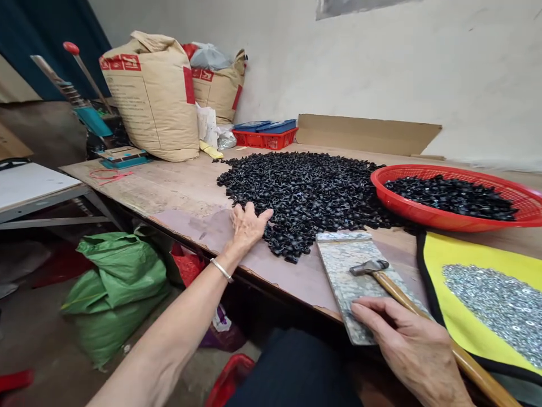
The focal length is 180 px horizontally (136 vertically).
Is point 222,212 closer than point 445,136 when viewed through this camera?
Yes

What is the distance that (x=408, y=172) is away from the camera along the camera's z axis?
56.1 cm

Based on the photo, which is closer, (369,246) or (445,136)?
(369,246)

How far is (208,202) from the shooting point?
0.516 metres

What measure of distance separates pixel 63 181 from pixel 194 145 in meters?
0.550

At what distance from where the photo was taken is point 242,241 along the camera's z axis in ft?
1.043

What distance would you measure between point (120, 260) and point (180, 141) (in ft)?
2.191

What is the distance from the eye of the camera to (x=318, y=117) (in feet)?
3.085

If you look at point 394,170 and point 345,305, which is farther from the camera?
point 394,170

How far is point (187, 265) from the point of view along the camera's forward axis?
49.5 cm

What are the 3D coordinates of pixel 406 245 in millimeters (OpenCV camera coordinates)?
(277, 116, 398)

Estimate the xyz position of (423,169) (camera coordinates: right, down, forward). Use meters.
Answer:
(0.437, -0.130, 0.557)

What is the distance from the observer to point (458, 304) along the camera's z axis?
27.1 cm

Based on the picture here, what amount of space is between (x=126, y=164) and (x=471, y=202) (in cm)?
117.5

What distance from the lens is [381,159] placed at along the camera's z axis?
0.847 meters

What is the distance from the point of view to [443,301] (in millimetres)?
279

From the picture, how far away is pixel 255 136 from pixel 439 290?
971mm

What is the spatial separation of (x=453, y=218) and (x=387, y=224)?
108 mm

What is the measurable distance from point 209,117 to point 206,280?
37.48 inches

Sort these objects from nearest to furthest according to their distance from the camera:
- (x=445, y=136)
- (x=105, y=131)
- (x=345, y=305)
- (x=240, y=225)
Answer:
(x=345, y=305), (x=240, y=225), (x=105, y=131), (x=445, y=136)

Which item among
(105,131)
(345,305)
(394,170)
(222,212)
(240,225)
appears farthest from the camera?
(105,131)

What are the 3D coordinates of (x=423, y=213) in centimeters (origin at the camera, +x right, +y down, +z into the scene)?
(29.8, 2.6, 38.2)

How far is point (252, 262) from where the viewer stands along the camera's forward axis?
33.8 cm
